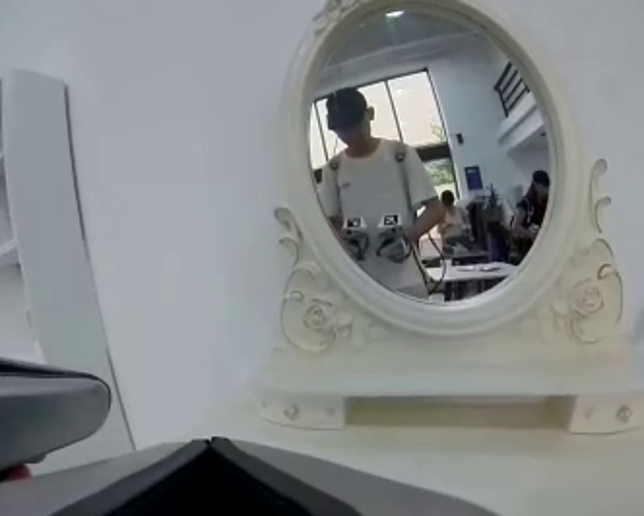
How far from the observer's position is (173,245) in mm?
692

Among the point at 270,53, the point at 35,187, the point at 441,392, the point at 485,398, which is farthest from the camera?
the point at 35,187

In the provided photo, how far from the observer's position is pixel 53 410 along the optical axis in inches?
2.45

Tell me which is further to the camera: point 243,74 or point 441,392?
point 243,74

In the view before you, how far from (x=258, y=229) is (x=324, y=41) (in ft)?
1.303

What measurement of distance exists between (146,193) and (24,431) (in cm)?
79.3

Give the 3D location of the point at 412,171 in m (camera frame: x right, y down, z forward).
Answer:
(0.163, -0.153, 0.544)

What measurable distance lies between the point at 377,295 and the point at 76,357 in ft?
3.073

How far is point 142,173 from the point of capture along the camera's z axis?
700 mm

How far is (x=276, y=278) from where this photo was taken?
2.029 feet

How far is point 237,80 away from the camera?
595 millimetres

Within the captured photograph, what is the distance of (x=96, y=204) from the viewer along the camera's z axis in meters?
0.773

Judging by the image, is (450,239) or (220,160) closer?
(450,239)

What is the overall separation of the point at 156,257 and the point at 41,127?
0.673m

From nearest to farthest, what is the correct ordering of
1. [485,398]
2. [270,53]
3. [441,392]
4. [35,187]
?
1. [441,392]
2. [485,398]
3. [270,53]
4. [35,187]

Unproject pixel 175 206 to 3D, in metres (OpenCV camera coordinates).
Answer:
(-0.360, -0.140, 0.679)

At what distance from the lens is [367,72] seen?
0.539 m

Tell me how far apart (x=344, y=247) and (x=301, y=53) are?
0.383 metres

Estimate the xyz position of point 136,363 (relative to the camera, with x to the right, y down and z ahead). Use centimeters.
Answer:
(-58.8, 34.4, 77.9)

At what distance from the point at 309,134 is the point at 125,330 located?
0.802 meters

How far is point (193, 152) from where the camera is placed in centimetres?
64.7

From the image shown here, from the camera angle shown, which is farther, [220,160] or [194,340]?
[194,340]

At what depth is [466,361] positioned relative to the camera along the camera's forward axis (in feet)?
1.700
